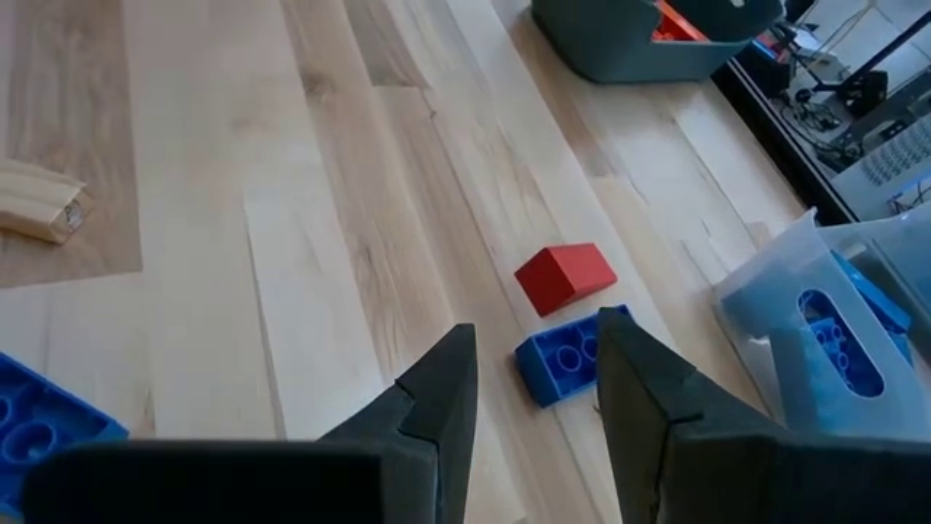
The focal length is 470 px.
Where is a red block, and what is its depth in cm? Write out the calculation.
Pixel: (568, 271)
Opposite edges: (552, 247), (576, 299)
Span in pixels = √((576 - 552)² + (299 - 247)²) = 57 px
True span ≈ 3.0 cm
Distance = focal length · true span / span in pixels = 470 · 3.0 / 57 = 24.7 cm
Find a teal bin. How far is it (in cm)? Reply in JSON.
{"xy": [597, 29], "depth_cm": 35.5}
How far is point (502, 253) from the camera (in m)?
0.27
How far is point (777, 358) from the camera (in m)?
0.27
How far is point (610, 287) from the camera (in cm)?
28.6
